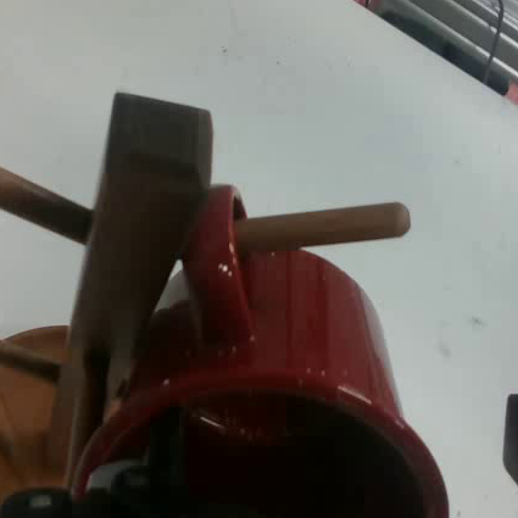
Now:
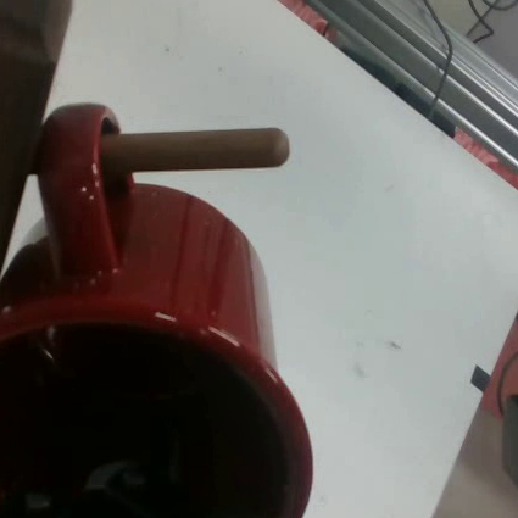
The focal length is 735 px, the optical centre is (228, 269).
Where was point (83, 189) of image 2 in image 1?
[223, 274]
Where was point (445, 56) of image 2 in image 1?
[496, 14]
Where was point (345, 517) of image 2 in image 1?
hidden
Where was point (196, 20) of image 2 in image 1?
[248, 17]
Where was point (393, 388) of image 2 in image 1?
[479, 363]
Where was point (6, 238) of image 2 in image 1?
[151, 310]
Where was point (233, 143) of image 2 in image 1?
[353, 222]
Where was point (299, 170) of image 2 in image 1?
[364, 156]
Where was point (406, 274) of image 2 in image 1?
[481, 248]
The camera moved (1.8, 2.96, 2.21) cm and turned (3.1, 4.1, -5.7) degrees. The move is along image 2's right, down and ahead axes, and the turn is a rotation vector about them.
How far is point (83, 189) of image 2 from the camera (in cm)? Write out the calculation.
In image 1: (223, 274)
Lens distortion: small
Without the rotation = (223, 274) rotated by (-3.1, -4.1, 5.7) degrees = (168, 311)
Shift in y = 311 - 189 = 122 px
Pixels from centre = 311 - 269 = 42 px
Depth = (focal length * move down - pixels from centre * move ahead) / shift = (735 * 2.96 - 42 * 2.21) / 122 = (2175.6 - 92.82) / 122 = 2082.78 / 122 = 17.1 cm
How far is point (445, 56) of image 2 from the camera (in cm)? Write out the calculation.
In image 1: (496, 14)
Lens distortion: small
Without the rotation = (496, 14) rotated by (-3.1, -4.1, 5.7) degrees = (455, 87)
Shift in y = 87 - 56 = 31 px
Pixels from centre = 87 - 269 = -182 px
Depth = (focal length * move down - pixels from centre * move ahead) / shift = (735 * 2.96 - (-182) * 2.21) / 31 = (2175.6 - (-402.22)) / 31 = 2577.82 / 31 = 83.2 cm
